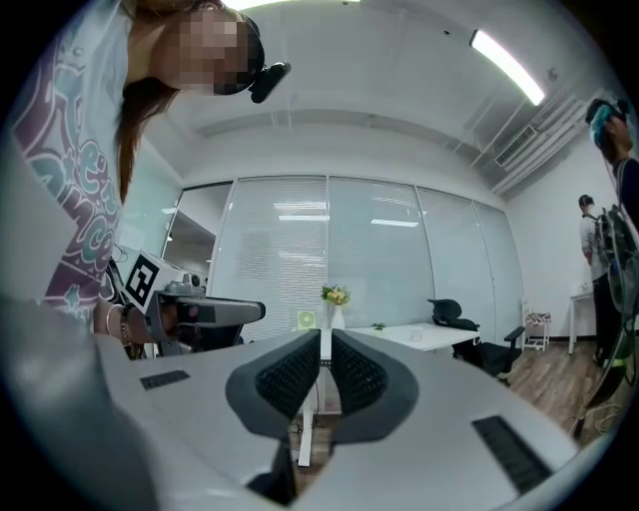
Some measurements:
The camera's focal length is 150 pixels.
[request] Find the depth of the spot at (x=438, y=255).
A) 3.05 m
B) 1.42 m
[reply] B) 1.42 m
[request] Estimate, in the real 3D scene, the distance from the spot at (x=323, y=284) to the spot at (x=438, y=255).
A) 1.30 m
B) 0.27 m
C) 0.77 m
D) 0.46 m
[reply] A) 1.30 m
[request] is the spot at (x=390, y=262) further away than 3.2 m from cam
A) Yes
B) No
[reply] B) No
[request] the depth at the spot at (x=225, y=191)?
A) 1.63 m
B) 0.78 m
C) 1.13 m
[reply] A) 1.63 m
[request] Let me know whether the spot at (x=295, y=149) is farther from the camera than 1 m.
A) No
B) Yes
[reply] B) Yes
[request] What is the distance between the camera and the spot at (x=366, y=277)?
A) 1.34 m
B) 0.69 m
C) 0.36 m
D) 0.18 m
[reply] A) 1.34 m
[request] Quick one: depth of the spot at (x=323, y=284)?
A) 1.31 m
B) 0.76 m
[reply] A) 1.31 m
